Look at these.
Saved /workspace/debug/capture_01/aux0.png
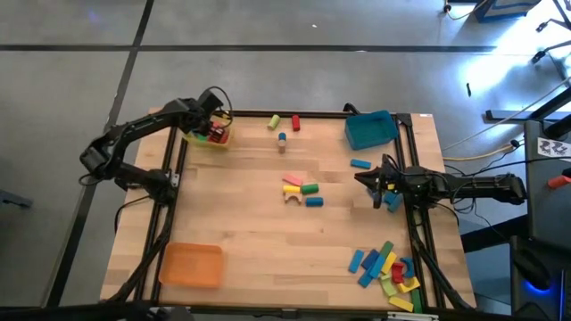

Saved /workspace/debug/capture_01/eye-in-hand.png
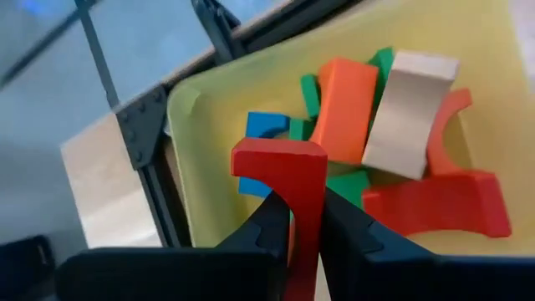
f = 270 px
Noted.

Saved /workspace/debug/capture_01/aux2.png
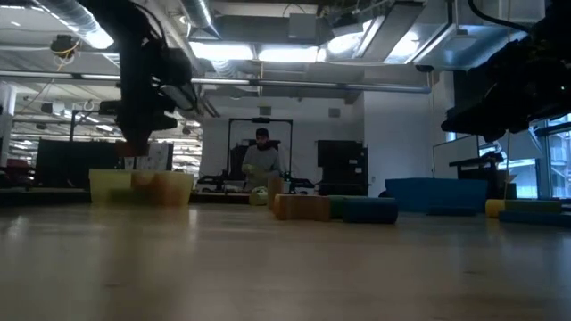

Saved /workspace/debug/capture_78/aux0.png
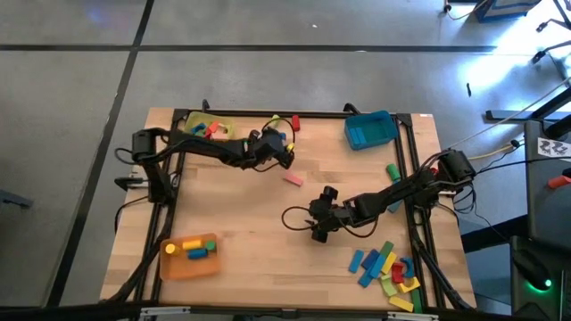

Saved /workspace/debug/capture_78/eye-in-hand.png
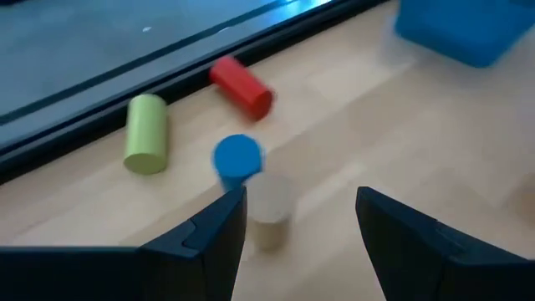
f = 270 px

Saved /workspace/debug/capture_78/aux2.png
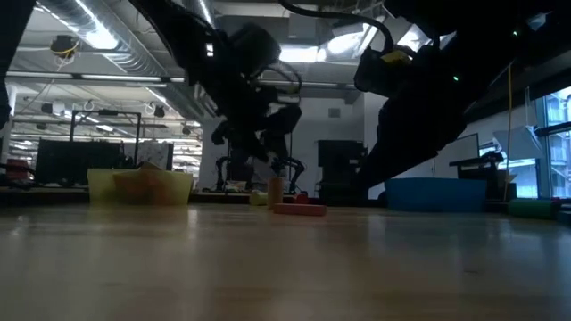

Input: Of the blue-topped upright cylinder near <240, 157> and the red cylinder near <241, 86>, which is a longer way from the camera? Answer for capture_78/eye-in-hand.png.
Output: the red cylinder
